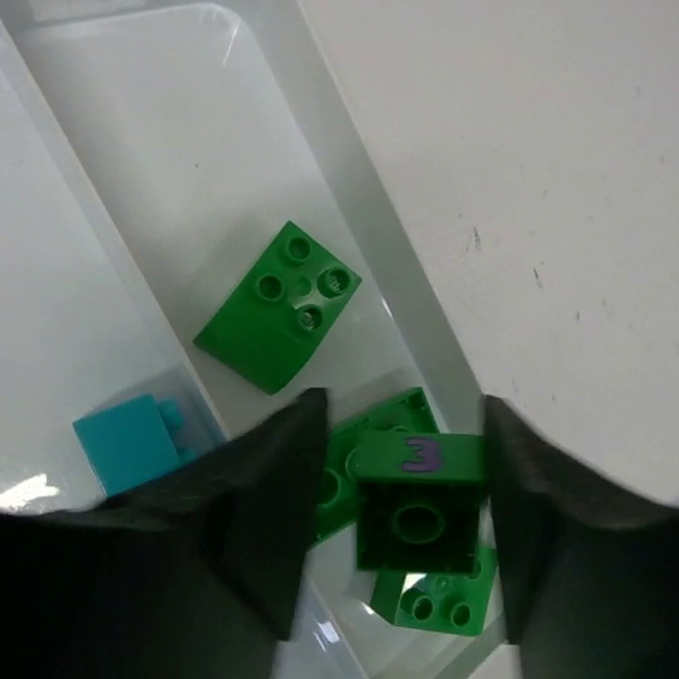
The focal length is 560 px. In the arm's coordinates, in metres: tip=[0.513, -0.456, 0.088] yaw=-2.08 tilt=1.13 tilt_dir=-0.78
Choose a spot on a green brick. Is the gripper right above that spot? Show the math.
Green brick: pixel (277, 314)
Spot straight below the gripper: (325, 415)
Error right in the image ≈ -0.025 m
Error up in the image ≈ 0.030 m
Image right, in the arm's axes = (cos(yaw), sin(yaw)) = (cos(-2.08), sin(-2.08)) = (-0.487, -0.873)
Image up, in the arm's axes = (-sin(yaw), cos(yaw)) = (0.873, -0.487)
Move = error right × image right + error up × image up = -0.025 × (-0.487, -0.873) + 0.030 × (0.873, -0.487) = (0.038, 0.007) m
Target = tip + move = (0.513, -0.456) + (0.038, 0.007) = (0.551, -0.449) m
Distance to move = √(0.038² + 0.007²) = 0.039 m
Lined up (within 0.02 m)? 0.039 ≥ 0.02, so no
